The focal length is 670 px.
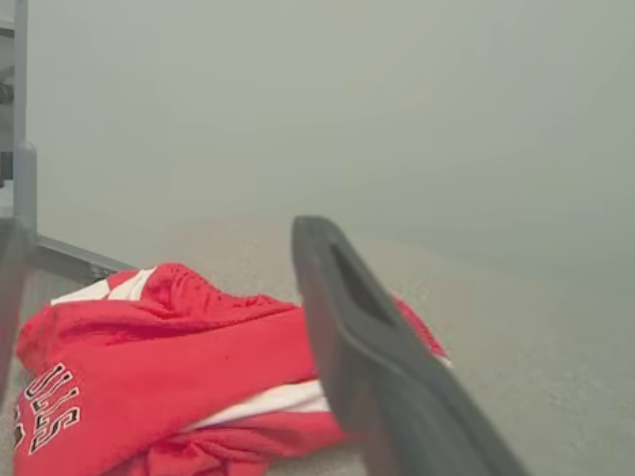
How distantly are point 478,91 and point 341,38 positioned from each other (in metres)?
0.166

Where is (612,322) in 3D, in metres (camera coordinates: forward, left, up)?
(0.478, -0.186, -0.053)

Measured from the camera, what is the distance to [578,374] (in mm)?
407

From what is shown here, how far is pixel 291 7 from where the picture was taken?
80.6 centimetres

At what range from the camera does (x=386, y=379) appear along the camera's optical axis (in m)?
0.078

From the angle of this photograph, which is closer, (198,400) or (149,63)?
(198,400)

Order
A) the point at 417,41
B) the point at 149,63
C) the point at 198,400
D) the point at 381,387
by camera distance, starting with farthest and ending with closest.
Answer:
1. the point at 149,63
2. the point at 417,41
3. the point at 198,400
4. the point at 381,387

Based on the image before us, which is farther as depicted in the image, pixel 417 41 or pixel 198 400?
pixel 417 41

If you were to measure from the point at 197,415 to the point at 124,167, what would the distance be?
0.742 metres

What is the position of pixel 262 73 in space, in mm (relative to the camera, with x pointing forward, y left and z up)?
(847, 69, 210)

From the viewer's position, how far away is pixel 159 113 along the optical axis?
908 mm

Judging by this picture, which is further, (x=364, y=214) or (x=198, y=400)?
(x=364, y=214)

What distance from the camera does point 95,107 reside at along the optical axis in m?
0.930

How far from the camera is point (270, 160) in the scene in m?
0.893

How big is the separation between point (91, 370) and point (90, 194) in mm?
765

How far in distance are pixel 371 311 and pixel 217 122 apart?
82.9cm

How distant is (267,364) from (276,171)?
23.63 inches

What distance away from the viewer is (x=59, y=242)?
3.493ft

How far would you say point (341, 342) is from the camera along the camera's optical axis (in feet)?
0.272

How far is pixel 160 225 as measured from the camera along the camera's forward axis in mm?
985

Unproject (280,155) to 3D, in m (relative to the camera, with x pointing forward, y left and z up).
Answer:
(0.886, 0.049, 0.110)

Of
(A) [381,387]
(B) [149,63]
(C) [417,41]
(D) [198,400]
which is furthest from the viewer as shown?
(B) [149,63]

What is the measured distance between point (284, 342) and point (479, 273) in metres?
0.231
